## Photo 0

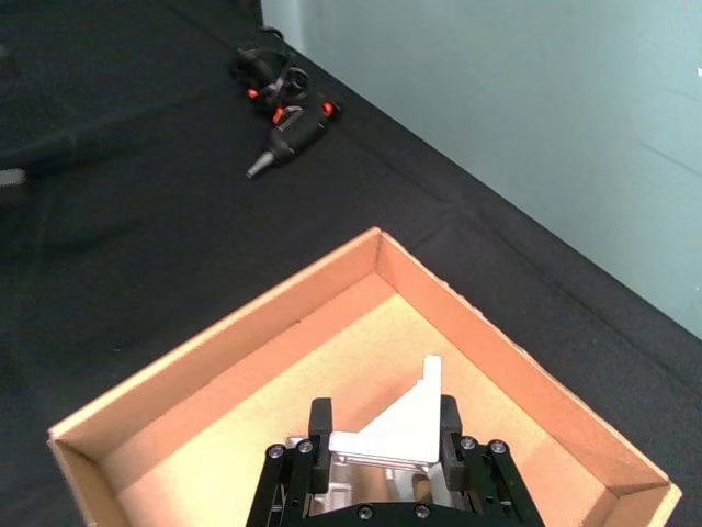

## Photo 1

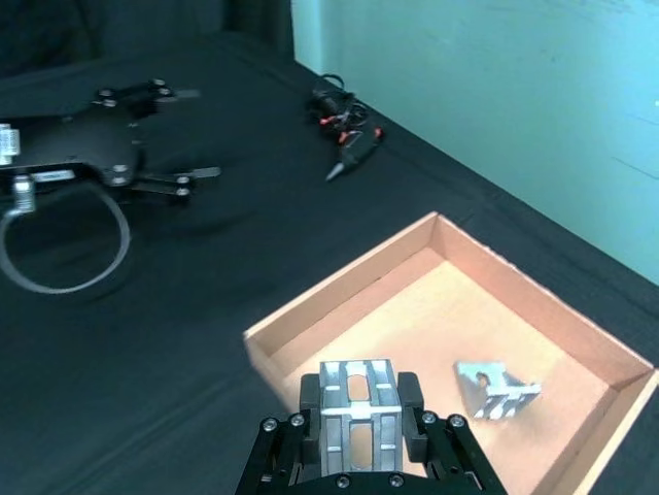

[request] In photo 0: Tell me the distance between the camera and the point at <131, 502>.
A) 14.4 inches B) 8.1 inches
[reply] B) 8.1 inches
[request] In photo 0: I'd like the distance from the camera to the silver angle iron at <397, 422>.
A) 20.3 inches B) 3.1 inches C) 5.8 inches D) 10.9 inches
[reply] C) 5.8 inches
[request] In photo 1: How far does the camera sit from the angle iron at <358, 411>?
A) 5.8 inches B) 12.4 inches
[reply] A) 5.8 inches
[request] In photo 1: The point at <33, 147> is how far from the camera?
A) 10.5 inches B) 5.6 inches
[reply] A) 10.5 inches
